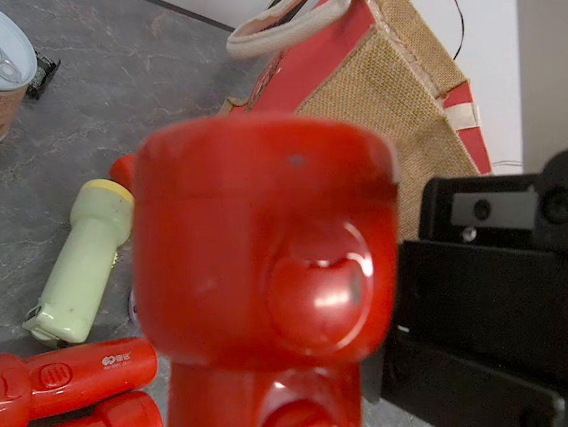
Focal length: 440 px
Input: dist the red flashlight at x=265, y=289 to point x=209, y=149? Round it. Tell me briefly.
Output: Around 0.02 m, point to point.
Input: what depth is point x=564, y=13 at
Round it. Tell me briefly.
Output: Close to 0.11 m.
Input: Checking: how far is the red flashlight at x=265, y=289 from my camera right now? Round it. Tell me briefly.
Output: Roughly 0.06 m from the viewpoint.
Input: What depth would a depth sensor at the camera report for point x=209, y=149? Round it. Tell me briefly.
Output: It's about 0.06 m away.
Input: What's the camera depth reading for point x=305, y=264? Round it. Tell me briefly.
Output: Around 0.06 m.
Input: Point x=316, y=324 or point x=65, y=385: which one is farther away from the camera? Tell me briefly.
Output: Point x=65, y=385.
